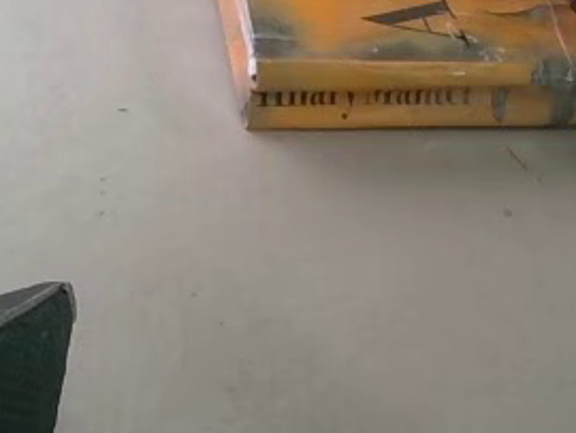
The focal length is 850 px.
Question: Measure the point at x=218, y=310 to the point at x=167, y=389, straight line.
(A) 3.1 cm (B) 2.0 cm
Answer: B

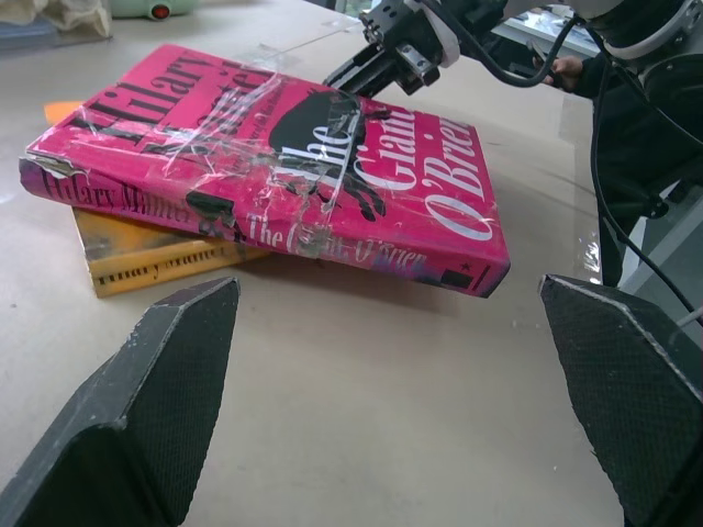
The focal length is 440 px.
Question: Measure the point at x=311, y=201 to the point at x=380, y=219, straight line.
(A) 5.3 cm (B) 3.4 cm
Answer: B

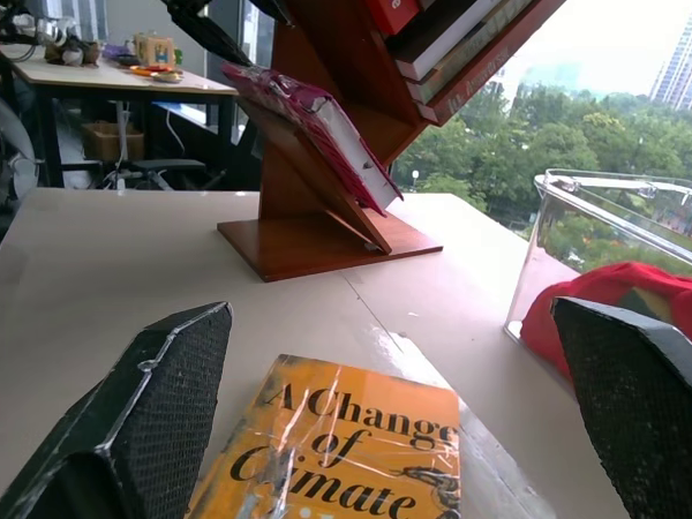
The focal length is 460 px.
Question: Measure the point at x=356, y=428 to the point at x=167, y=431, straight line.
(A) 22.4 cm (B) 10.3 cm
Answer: A

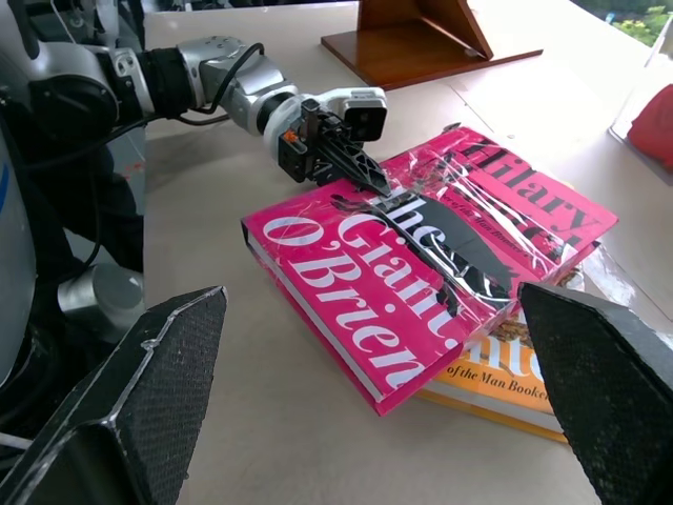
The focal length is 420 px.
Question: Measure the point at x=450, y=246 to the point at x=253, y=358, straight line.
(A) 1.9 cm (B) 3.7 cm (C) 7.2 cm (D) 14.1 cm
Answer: D

